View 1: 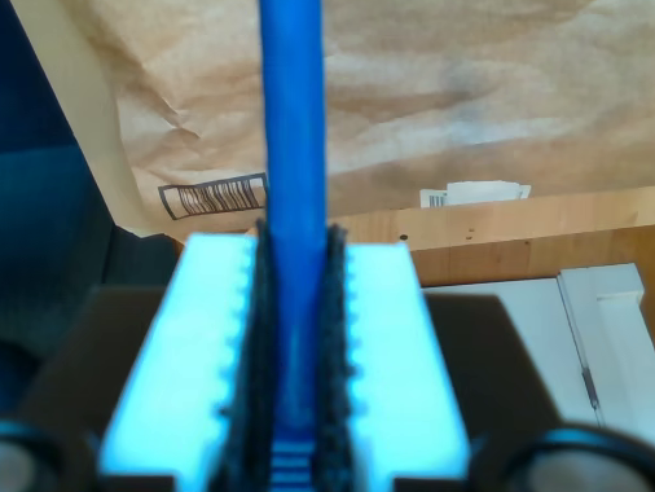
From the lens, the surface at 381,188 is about 22.1 inches away.
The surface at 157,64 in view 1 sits 19.1 inches from the camera.
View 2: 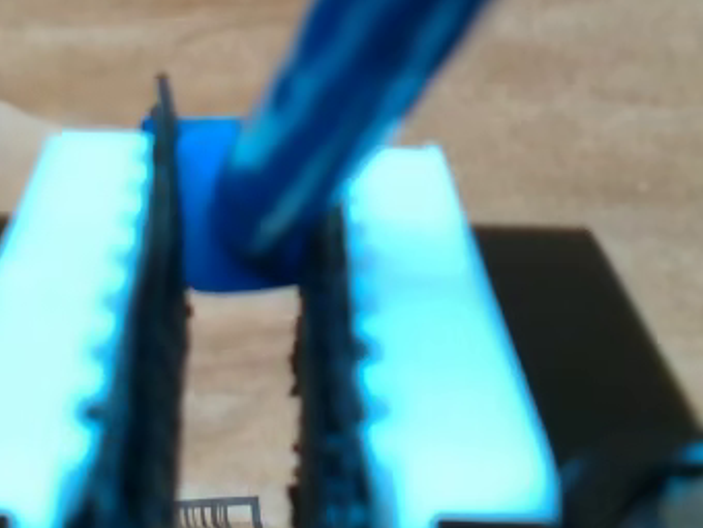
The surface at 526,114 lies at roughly 14.3 inches from the camera.
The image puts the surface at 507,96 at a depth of 14.1 inches.
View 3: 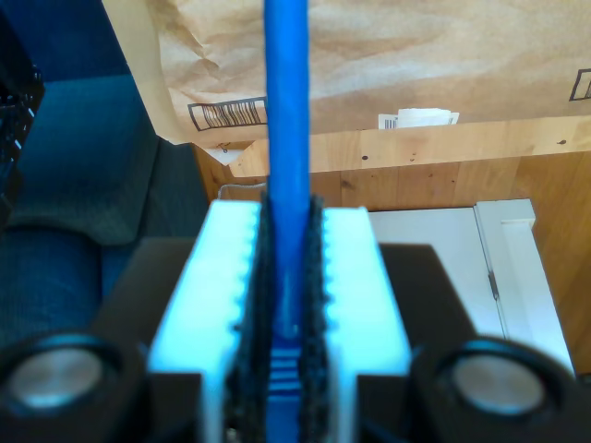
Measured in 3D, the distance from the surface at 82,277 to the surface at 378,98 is 30.3 inches.
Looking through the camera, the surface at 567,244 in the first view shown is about 77.1 inches away.
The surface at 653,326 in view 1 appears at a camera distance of 86.4 inches.
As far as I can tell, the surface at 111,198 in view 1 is 22.6 inches from the camera.
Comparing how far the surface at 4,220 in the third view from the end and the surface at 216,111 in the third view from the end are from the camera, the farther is the surface at 4,220 in the third view from the end.
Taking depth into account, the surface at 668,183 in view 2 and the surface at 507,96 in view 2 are 2.2 inches apart.
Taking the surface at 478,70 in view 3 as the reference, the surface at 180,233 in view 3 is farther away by 38.1 inches.
